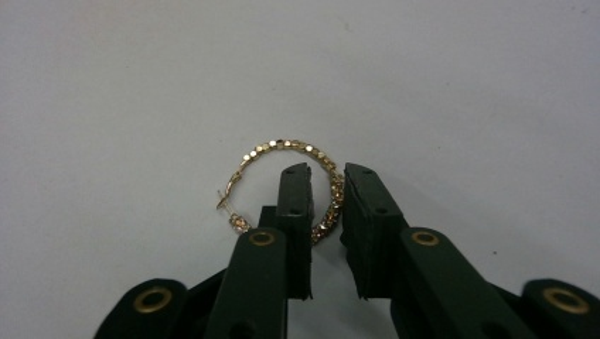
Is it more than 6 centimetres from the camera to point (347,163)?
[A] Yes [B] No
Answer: [A] Yes
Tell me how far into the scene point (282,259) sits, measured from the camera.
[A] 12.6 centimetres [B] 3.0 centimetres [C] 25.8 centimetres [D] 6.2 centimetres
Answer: [D] 6.2 centimetres
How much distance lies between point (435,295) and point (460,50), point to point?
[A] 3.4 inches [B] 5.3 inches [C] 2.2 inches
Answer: [B] 5.3 inches
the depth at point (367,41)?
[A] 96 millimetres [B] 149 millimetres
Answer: [B] 149 millimetres
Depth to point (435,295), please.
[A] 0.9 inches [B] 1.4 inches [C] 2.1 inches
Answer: [C] 2.1 inches
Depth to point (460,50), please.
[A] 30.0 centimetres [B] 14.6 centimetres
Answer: [B] 14.6 centimetres
